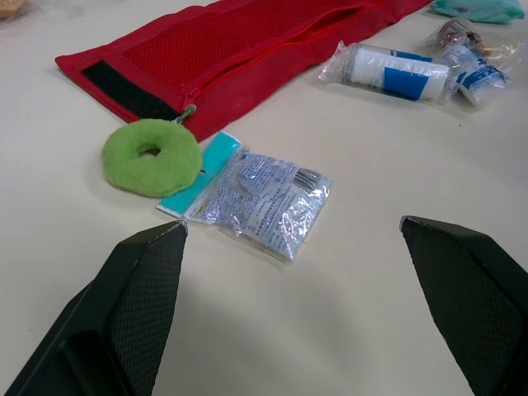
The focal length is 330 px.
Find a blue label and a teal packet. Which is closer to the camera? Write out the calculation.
Blue label: pixel (407, 84), depth ≈ 27.1 cm
Teal packet: pixel (224, 144), depth ≈ 22.6 cm
Compare the depths: 22.6 < 27.1
Answer: teal packet
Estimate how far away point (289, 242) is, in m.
0.179
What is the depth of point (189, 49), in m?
0.296
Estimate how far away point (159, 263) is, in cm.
8.0
